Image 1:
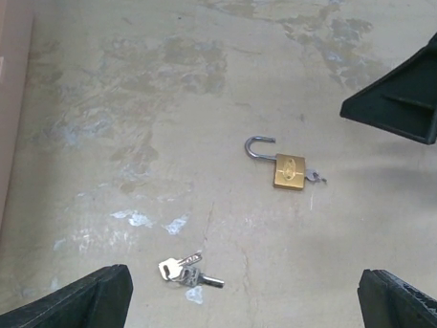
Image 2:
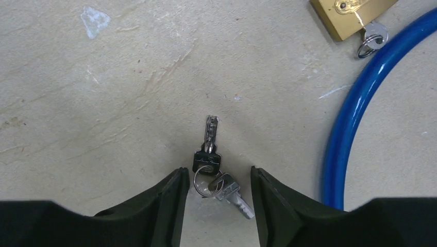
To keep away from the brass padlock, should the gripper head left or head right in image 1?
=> Left
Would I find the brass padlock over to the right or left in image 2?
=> Right
